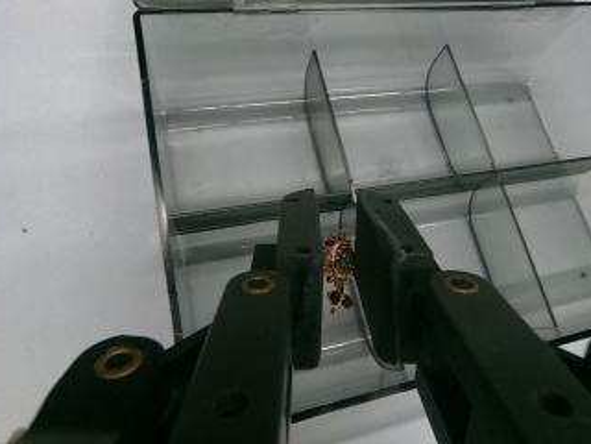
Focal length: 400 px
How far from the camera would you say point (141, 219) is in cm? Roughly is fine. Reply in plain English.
Estimated at 15cm.
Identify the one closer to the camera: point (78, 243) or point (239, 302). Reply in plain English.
Point (239, 302) is closer to the camera.
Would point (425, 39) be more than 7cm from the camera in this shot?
Yes
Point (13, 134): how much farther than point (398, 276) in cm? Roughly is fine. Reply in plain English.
Around 7cm deeper.
